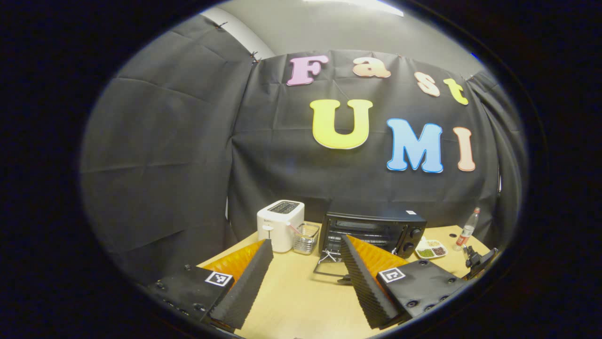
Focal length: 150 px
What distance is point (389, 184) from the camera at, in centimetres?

71 centimetres.

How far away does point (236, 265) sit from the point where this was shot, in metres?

0.09 metres.

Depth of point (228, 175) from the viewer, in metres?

0.86 metres.

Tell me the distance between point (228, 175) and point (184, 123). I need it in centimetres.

46 centimetres.

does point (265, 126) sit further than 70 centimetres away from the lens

Yes.

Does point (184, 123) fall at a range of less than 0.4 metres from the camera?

No.

